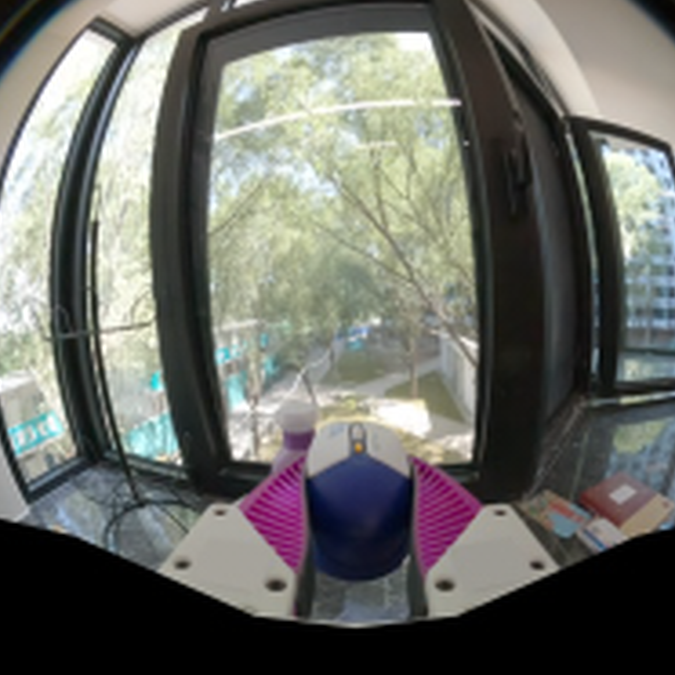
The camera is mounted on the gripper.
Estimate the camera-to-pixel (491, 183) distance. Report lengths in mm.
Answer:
430
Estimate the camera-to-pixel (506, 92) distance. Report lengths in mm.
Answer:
383
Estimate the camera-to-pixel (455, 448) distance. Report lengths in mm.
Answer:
590
